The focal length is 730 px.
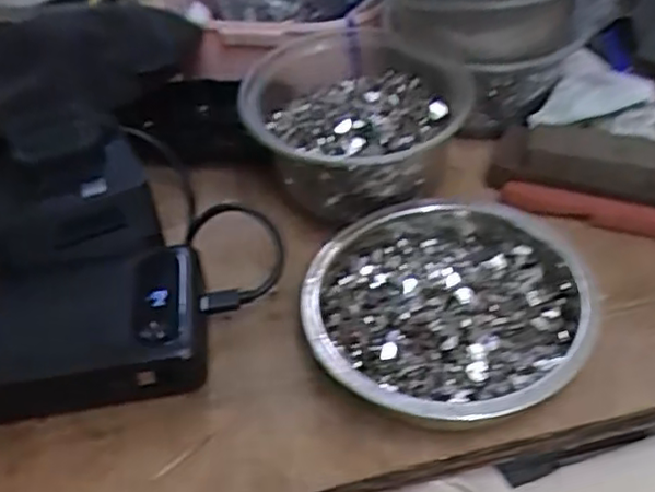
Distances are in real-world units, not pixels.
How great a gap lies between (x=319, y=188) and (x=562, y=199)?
4.99 inches

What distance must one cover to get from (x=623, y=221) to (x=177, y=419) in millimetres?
238

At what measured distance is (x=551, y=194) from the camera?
1.250ft

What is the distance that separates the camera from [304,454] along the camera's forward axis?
292mm

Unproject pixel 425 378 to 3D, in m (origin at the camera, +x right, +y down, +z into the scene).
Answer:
(0.039, 0.053, 0.288)

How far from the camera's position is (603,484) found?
30.7cm

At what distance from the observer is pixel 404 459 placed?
285 mm

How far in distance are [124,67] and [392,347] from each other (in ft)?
0.815

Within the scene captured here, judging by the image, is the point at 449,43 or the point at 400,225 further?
the point at 449,43

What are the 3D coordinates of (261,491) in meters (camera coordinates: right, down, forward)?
(-0.025, 0.095, 0.282)

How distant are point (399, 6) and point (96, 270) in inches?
8.49

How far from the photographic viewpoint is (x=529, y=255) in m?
0.353

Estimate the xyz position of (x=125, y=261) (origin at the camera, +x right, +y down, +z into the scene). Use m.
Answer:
(-0.094, 0.008, 0.349)

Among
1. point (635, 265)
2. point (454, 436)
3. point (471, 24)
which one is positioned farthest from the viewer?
point (471, 24)

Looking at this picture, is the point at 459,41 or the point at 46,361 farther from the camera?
the point at 459,41

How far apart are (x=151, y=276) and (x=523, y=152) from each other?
199 mm

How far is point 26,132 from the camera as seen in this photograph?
1.235 feet

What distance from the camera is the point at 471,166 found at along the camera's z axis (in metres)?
0.430

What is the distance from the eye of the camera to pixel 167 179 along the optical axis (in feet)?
1.454

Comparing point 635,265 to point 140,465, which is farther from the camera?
point 635,265

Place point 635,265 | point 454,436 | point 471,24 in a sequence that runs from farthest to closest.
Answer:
1. point 471,24
2. point 635,265
3. point 454,436

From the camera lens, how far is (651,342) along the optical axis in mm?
308

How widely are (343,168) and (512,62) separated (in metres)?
0.114
